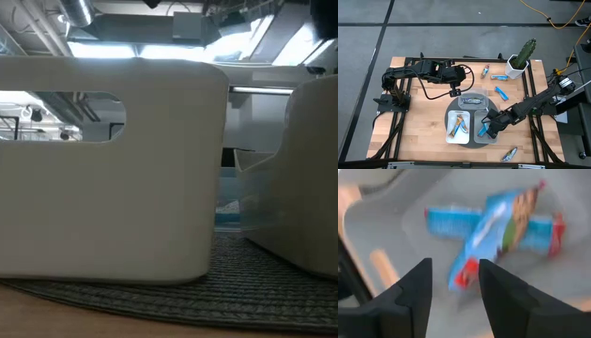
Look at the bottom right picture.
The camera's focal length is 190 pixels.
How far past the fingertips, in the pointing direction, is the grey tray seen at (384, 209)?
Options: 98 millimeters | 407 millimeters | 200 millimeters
98 millimeters
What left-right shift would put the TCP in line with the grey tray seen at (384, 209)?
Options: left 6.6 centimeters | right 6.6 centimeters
left 6.6 centimeters
